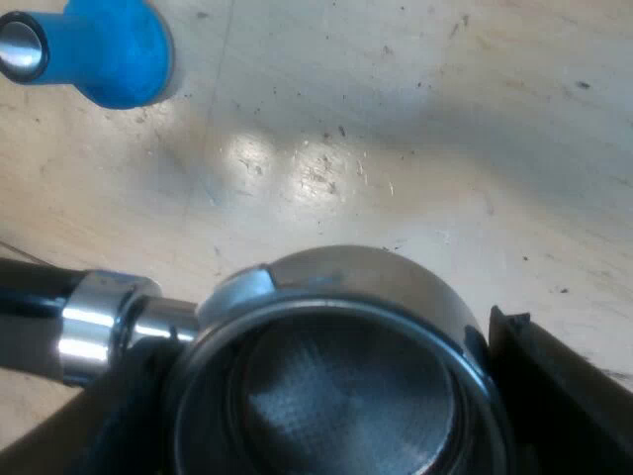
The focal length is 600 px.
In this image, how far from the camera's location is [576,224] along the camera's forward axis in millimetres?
250

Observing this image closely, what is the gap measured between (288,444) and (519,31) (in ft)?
0.60

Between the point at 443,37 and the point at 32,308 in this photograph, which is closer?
the point at 32,308

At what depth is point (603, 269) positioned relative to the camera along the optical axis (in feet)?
0.83

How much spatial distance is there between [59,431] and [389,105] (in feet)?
0.67

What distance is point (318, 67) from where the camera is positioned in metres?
0.26

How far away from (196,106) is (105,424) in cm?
21.7

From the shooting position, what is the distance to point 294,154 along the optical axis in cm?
27.0

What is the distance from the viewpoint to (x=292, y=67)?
0.26 metres

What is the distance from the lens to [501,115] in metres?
0.24

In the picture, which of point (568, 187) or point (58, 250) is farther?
point (58, 250)

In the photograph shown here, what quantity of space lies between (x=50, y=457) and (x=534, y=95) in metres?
0.22

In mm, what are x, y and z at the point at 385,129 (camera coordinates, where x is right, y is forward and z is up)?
(25, 257, 51)

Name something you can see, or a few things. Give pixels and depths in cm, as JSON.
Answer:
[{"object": "table", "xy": [415, 130], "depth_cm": 25.4}, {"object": "blue tamper", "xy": [109, 48], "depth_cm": 24.0}]

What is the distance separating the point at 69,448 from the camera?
72 millimetres

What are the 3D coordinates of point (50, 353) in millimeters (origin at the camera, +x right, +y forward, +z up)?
(-58, 129, -22)

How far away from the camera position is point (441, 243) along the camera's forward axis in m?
0.27

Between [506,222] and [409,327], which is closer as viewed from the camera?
[409,327]
